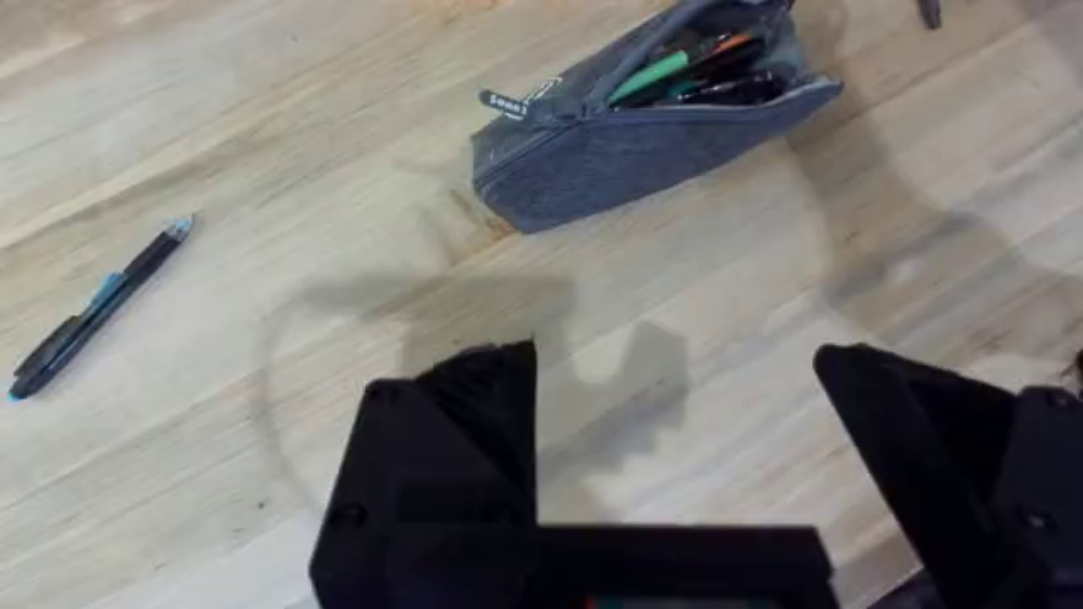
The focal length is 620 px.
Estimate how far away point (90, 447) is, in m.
0.372
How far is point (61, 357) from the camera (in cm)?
36.7
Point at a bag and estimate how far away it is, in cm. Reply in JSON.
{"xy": [577, 154], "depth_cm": 35.3}
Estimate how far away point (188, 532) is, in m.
0.378
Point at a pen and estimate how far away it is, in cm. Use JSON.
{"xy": [58, 349], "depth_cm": 36.5}
